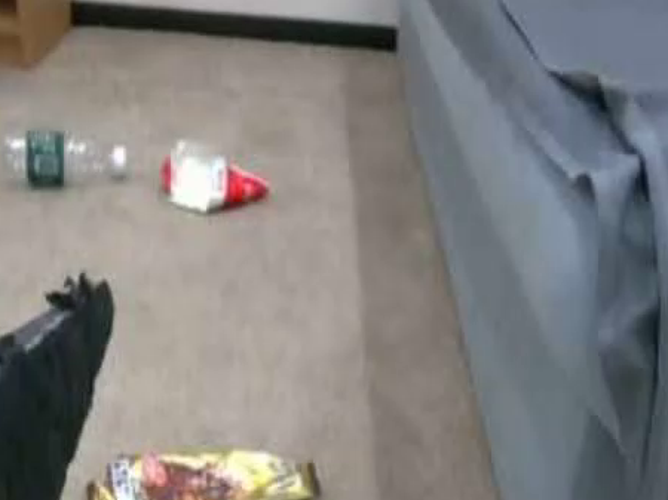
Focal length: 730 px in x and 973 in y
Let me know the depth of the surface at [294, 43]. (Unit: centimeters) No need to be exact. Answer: ~184cm
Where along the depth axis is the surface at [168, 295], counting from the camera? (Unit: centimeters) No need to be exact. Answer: ~91cm
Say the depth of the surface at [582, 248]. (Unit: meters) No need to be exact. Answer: ~0.43m
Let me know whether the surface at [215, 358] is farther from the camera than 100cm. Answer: no
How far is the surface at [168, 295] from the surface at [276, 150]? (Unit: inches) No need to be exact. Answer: ~18in
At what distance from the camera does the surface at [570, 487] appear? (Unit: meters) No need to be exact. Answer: ~0.49m
